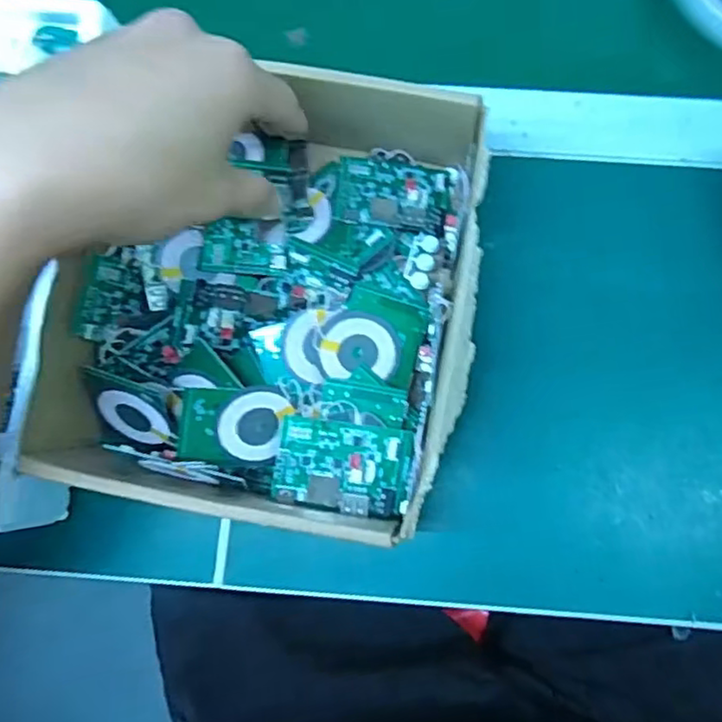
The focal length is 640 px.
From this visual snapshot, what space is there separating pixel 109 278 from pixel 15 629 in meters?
0.948

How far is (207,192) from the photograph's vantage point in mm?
247

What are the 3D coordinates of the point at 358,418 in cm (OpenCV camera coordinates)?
(0.0, 2.6, 31.3)

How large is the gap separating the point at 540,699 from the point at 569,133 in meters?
0.385

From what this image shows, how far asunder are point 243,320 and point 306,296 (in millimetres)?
34

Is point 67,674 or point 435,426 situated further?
point 67,674

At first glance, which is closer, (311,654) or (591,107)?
(591,107)

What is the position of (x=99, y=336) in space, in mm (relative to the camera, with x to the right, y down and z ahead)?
(-123, -14, 324)

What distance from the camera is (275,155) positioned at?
1.156ft

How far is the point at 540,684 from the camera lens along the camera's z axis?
1.561 feet

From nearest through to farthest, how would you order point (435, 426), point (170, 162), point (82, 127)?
point (82, 127), point (170, 162), point (435, 426)

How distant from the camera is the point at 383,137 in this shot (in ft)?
1.226

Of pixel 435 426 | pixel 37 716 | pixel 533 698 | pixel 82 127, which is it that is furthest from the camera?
pixel 37 716

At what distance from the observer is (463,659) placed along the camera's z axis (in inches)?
19.30

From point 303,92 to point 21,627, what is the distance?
39.91 inches

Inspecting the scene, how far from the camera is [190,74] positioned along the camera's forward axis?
0.225 m

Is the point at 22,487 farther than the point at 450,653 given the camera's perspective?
No

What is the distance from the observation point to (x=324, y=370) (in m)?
0.324

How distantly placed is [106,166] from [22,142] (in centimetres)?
2.2

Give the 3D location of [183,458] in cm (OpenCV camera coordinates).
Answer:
(-8.2, 4.4, 32.2)

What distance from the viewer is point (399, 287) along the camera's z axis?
34.5cm

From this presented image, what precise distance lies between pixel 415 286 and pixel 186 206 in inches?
5.33

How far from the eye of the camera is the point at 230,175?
10.16 inches
